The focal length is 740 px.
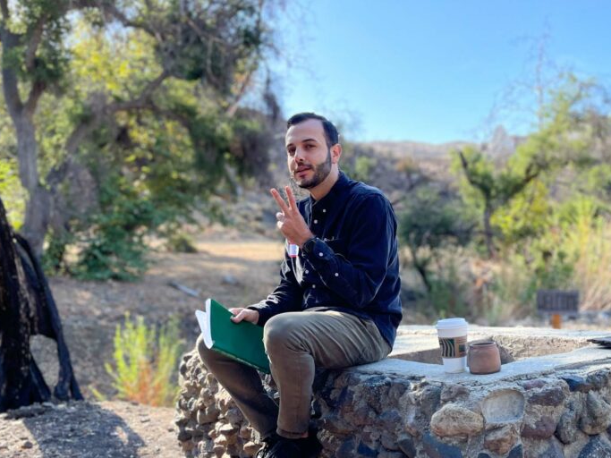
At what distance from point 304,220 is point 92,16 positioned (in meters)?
7.65

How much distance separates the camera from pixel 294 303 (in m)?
3.51

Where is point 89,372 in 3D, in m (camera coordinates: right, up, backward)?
(-2.50, -1.67, -8.62)

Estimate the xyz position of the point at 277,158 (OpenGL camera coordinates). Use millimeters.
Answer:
(-491, 1243, -13086)

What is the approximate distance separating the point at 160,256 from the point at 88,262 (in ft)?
10.0

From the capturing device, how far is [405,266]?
12.2 metres

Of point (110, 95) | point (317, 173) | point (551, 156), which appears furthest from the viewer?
point (551, 156)

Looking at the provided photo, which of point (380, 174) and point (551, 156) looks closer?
point (551, 156)

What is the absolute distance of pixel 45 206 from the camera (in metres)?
10.6

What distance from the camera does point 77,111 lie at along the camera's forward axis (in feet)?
36.1

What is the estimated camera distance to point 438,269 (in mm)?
12111

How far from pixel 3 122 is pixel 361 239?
859 centimetres

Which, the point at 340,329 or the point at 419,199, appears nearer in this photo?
the point at 340,329

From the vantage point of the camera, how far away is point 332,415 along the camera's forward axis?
3.17 metres

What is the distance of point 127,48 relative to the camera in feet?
36.6

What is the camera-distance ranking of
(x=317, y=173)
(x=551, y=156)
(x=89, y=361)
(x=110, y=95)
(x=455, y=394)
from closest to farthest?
(x=455, y=394) → (x=317, y=173) → (x=89, y=361) → (x=110, y=95) → (x=551, y=156)

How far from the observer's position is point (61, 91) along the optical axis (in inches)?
395

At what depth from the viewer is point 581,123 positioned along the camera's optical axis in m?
14.1

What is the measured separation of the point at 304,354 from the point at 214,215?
10.9 m

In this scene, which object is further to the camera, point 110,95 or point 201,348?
point 110,95

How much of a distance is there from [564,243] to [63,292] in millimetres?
7800

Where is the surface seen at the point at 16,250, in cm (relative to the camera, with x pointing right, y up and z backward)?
(-210, -16, -541)

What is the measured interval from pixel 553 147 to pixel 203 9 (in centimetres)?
707
